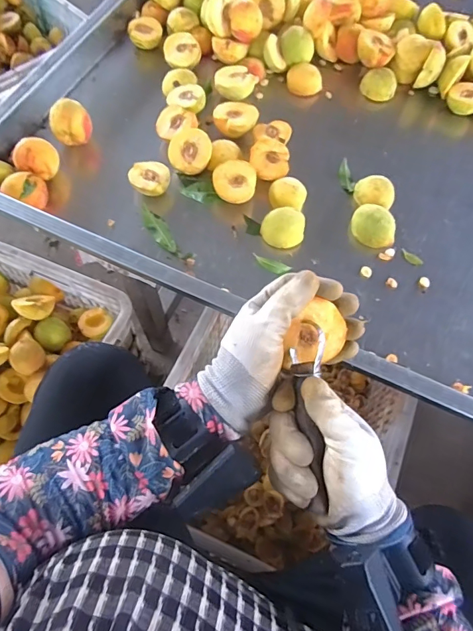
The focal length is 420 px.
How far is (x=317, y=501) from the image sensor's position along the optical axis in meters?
0.313

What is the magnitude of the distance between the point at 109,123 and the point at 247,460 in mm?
605

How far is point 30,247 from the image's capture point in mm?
1060

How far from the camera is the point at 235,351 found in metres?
0.325

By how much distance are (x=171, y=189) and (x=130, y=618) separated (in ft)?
1.834

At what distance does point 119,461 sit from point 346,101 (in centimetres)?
69.3

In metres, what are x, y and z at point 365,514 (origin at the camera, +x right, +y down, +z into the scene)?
(0.094, 0.146, 0.303)

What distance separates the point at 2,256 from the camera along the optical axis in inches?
29.21

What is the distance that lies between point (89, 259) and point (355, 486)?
478mm

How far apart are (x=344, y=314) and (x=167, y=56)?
0.611 metres

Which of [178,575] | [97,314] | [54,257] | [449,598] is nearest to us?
[178,575]

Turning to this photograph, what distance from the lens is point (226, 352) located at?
1.088ft

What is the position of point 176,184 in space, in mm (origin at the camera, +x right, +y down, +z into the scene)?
(-91, -197, 648)

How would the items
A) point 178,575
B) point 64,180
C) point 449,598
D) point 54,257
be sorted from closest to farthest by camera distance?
1. point 178,575
2. point 449,598
3. point 64,180
4. point 54,257

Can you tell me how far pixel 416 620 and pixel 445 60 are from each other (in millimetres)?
783

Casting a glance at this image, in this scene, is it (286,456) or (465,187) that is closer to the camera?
(286,456)

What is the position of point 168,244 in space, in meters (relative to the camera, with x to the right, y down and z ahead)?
(-0.094, -0.097, 0.586)

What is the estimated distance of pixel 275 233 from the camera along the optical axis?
22.99 inches

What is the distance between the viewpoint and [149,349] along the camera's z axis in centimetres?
91.4

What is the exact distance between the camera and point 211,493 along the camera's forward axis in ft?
1.054

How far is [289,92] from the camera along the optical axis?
748 mm

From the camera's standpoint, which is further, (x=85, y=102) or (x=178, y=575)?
(x=85, y=102)

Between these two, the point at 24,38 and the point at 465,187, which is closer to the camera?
the point at 465,187
